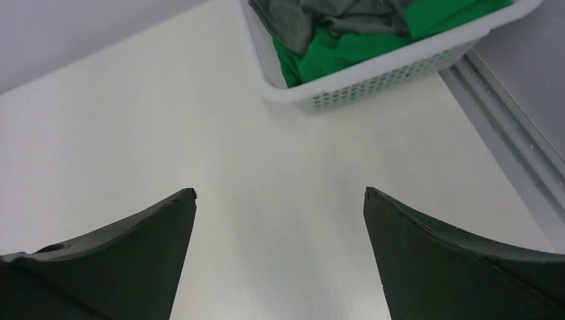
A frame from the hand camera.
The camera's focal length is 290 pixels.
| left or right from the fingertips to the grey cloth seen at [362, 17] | right |
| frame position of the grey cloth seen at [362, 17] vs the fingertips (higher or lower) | higher |
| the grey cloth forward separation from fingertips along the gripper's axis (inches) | 9.6 |
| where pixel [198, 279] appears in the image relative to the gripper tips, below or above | below |
